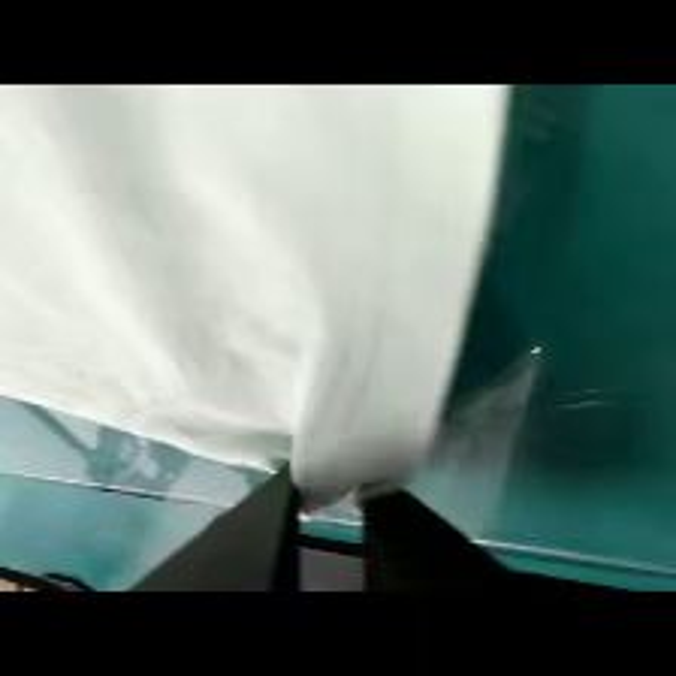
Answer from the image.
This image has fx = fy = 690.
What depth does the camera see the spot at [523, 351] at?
13.7 cm.

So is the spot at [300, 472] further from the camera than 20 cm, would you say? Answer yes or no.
No.

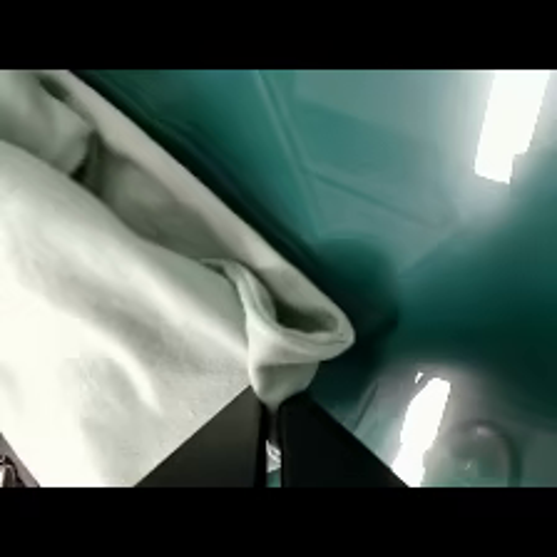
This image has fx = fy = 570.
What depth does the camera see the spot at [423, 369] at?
15.9 cm.

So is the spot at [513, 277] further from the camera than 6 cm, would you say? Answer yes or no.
Yes.

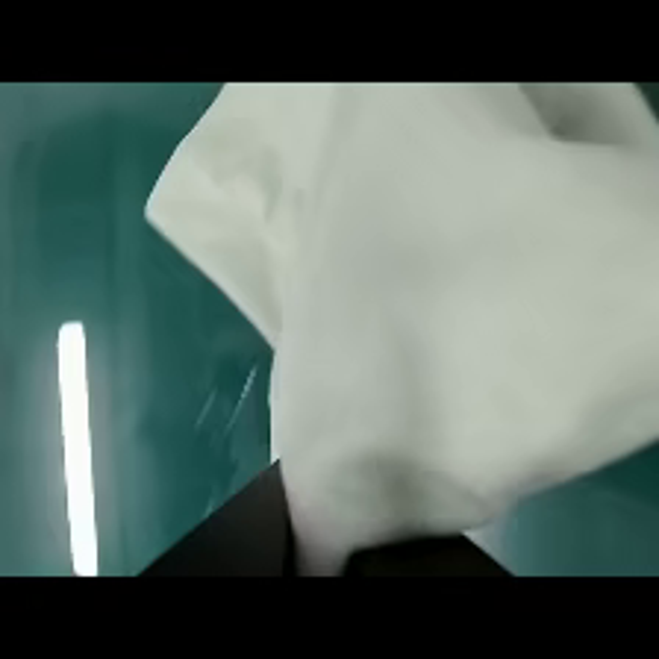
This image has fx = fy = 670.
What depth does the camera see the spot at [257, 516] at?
12.6 cm.

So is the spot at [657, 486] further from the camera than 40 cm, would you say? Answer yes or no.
No.

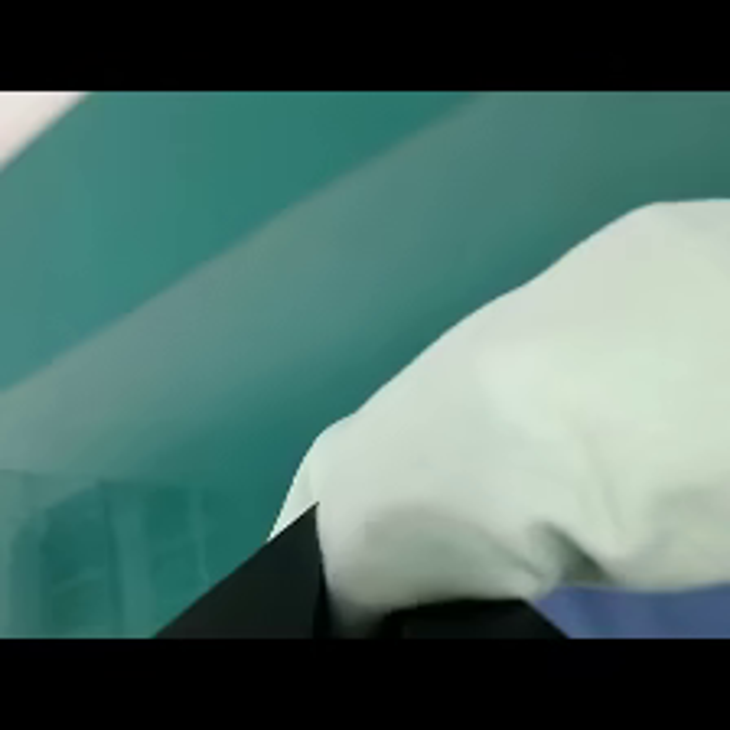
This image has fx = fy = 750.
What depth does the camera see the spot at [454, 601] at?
11.4 cm.

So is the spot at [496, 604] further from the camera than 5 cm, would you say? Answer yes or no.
Yes.

